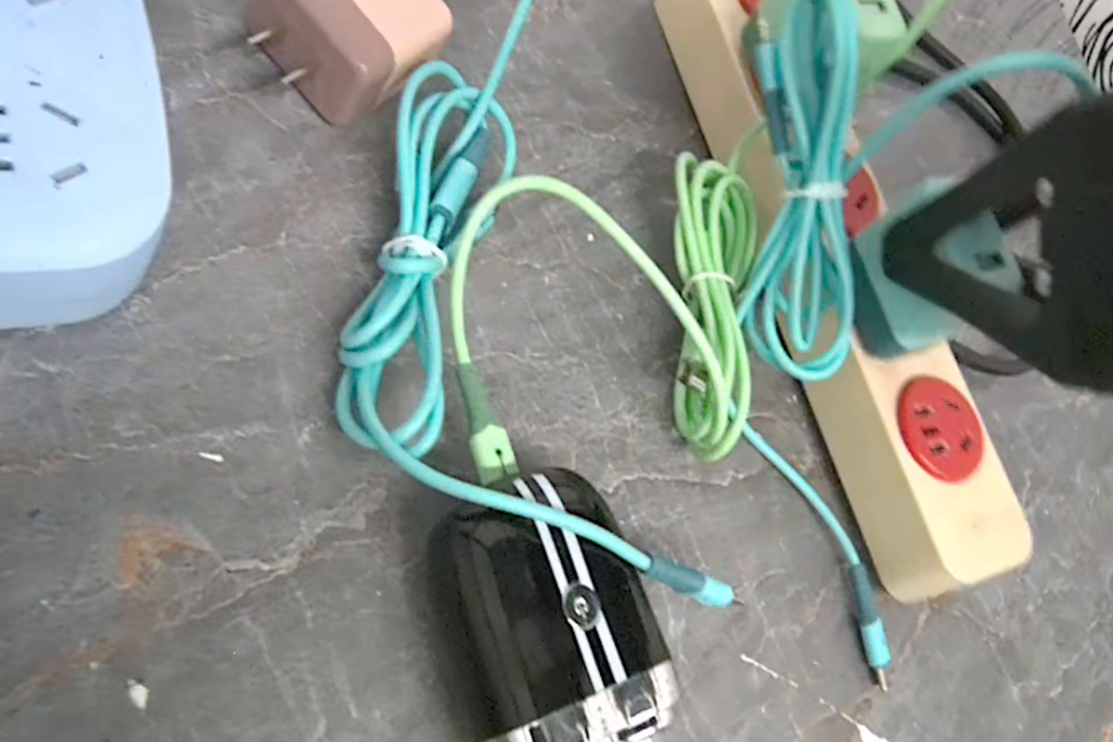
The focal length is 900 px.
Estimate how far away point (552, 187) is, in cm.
28.1
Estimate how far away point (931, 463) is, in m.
0.308
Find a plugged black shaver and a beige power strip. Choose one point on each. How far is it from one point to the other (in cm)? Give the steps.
Plugged black shaver: at (551, 617), depth ≈ 21.3 cm
Beige power strip: at (945, 533), depth ≈ 30.1 cm
Offset in the image plane ≈ 13.5 cm
Depth offset = 30.1 − 21.3 = 8.8 cm
Total distance = √(offset in the image plane² + depth offset²) = √(13.5² + 8.8²) = 16.1 cm
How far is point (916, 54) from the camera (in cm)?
48.8
